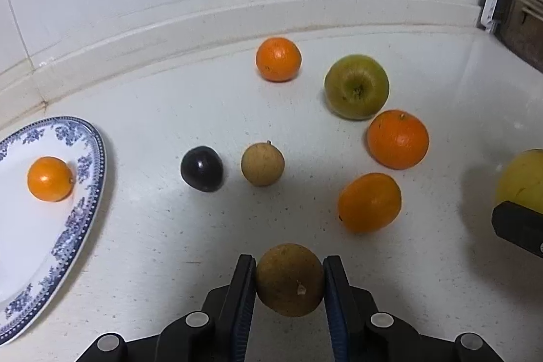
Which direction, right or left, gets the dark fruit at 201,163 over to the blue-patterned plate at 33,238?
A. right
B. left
B
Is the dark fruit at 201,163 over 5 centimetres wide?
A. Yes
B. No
B
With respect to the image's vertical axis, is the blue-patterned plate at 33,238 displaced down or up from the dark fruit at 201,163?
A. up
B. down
B
